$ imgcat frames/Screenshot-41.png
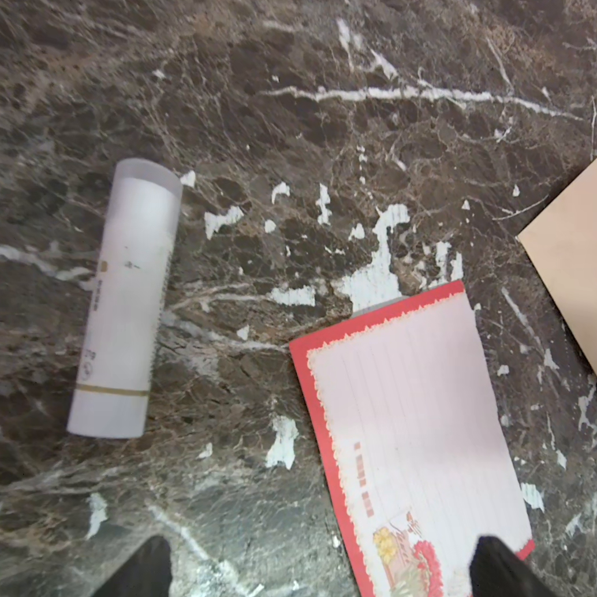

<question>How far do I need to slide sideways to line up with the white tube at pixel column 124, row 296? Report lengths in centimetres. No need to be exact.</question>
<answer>7 centimeters to the left</answer>
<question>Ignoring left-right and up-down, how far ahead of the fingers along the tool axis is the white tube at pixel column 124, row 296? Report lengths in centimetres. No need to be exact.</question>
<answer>approximately 7 centimeters</answer>
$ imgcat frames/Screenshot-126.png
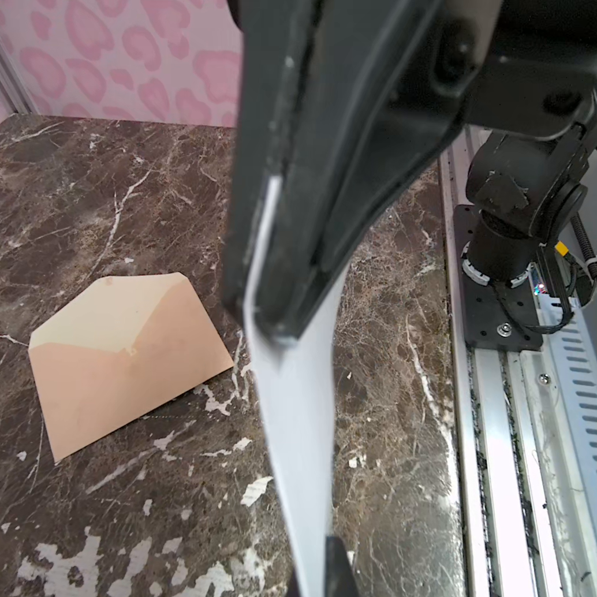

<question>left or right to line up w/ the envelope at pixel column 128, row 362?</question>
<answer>left</answer>
